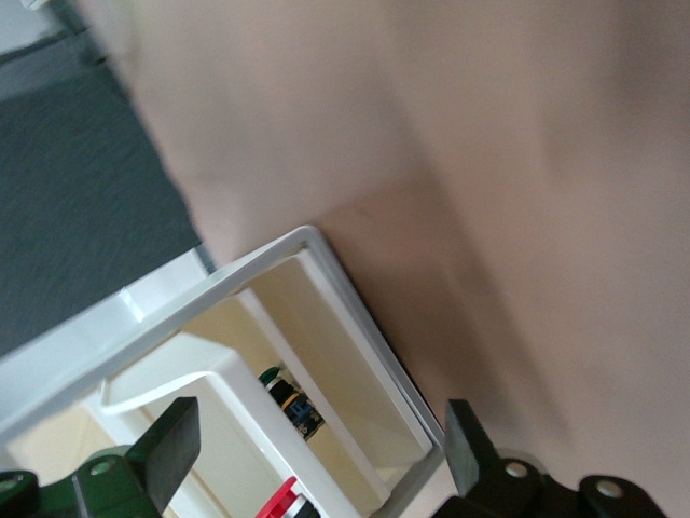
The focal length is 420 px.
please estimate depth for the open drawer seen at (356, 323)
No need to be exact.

~40 cm

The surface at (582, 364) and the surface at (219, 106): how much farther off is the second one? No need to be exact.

~18 cm

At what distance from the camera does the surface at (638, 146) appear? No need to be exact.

~16 cm

